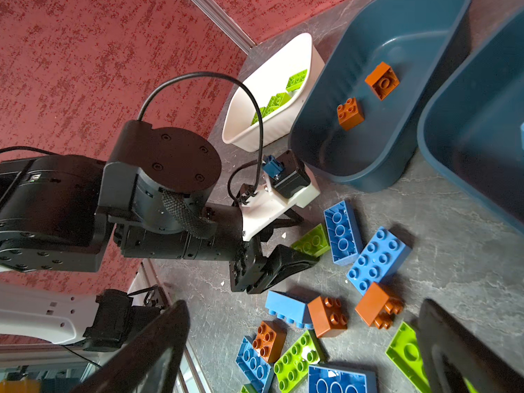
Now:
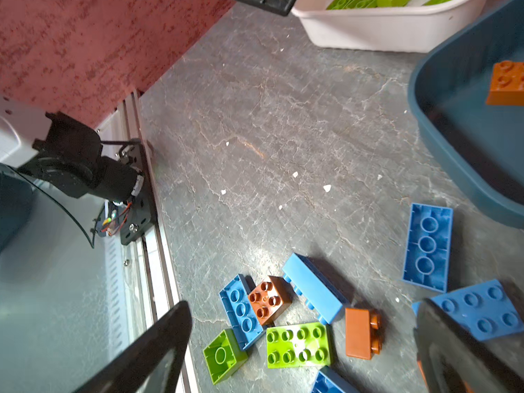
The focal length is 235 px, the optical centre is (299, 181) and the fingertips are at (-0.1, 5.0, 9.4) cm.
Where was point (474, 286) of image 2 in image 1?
[372, 238]
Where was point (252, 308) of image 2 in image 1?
[261, 357]
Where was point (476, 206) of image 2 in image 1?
[363, 191]
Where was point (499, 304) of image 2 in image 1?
[385, 239]
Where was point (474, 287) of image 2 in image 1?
[371, 239]
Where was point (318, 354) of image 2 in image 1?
[309, 356]
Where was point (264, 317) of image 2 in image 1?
[267, 355]
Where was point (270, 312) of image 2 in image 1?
[270, 348]
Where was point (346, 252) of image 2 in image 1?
[308, 271]
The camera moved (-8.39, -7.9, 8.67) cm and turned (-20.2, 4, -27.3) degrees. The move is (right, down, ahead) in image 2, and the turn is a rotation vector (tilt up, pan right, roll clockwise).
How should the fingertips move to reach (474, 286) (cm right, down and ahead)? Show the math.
Same point in image 1: (372, 238)
Lens distortion: small
Without the rotation = (372, 238) rotated by (20.2, -4, 27.3) degrees = (339, 178)
Disparity in x = 339 - 474 = -135 px
Pixels from centre = 339 - 299 = 40 px
Depth = (focal length * move right - pixels from centre * move ahead) / disparity = (235 * (-8.39) - 40 * 8.67) / (-135) = (-1971.65 - 346.8) / (-135) = -2318.45 / (-135) = 17.2 cm
Right of the camera: about 12.9 cm
Down from the camera: about 7.2 cm
Offset = (right, down, depth) - fingertips = (12.9, 7.2, 17.2) - (-0.1, 5.0, 9.4) = (13.0, 2.2, 7.8) cm
Would the fingertips close on that exact spot? no
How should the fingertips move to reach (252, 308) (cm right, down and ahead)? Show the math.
Same point in image 1: (261, 357)
Lens distortion: small
Without the rotation = (261, 357) rotated by (20.2, -4, 27.3) degrees = (202, 222)
Disparity in y = 222 - 308 = -86 px
Pixels from centre = 222 - 181 = 41 px
Depth = (focal length * move down - pixels from centre * move ahead) / disparity = (235 * (-7.9) - 41 * 8.67) / (-86) = (-1856.5 - 355.47) / (-86) = -2211.97 / (-86) = 25.7 cm
Right of the camera: about -5.2 cm
Down from the camera: about 13.0 cm
Offset = (right, down, depth) - fingertips = (-5.2, 13.0, 25.7) - (-0.1, 5.0, 9.4) = (-5.1, 8.0, 16.3) cm
Would the fingertips close on that exact spot? no
